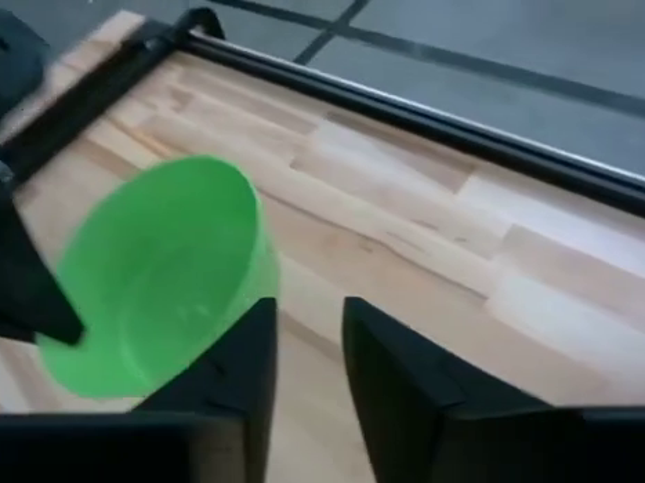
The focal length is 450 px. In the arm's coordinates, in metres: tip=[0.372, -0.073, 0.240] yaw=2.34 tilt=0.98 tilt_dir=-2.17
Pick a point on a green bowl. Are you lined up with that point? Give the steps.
Green bowl: pixel (169, 268)
Where the gripper would land if lowered vertically: (394, 465)
Gap right in the picture ≈ -0.097 m
Gap up in the picture ≈ 0.079 m
Picture right, in the arm's axes = (cos(yaw), sin(yaw)) = (cos(2.34), sin(2.34)) = (-0.696, 0.718)
Picture up, in the arm's axes = (-sin(yaw), cos(yaw)) = (-0.718, -0.696)
Move = gap right × picture right + gap up × picture up = -0.097 × (-0.696, 0.718) + 0.079 × (-0.718, -0.696) = (0.011, -0.125) m
Goal = tip + move = (0.372, -0.073) + (0.011, -0.125) = (0.383, -0.198) m
Distance to move = √(0.011² + (-0.125)²) = 0.125 m
Lined up (within 0.02 m)? 0.125 ≥ 0.02, so no
